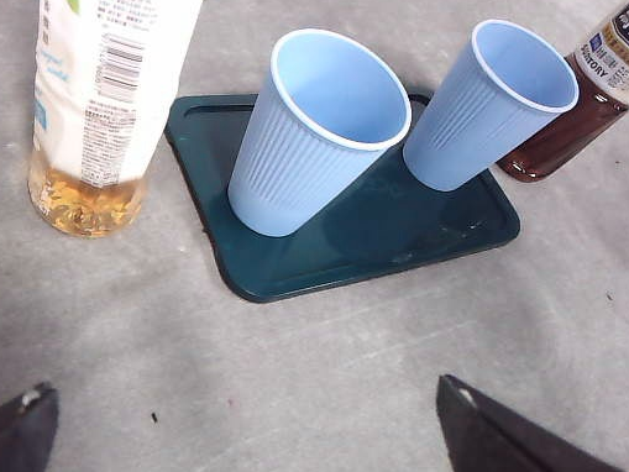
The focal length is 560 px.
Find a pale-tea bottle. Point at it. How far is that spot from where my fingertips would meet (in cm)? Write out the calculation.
Where the fingertips would meet: pixel (253, 395), depth: about 12.3 cm
Pale-tea bottle: pixel (110, 87), depth: about 23.0 cm
Forward = object depth - fingertip depth = 23.0 - 12.3 = 10.7 cm
Right of the fingertips: about -5.8 cm
Down from the fingertips: about -10.1 cm
Total distance = sqrt(forward^2 + right^2 + down^2) = sqrt(10.7^2 + (-5.8)^2 + (-10.1)^2) = 15.8 cm
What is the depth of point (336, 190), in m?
0.327
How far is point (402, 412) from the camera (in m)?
0.346
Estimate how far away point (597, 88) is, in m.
0.425
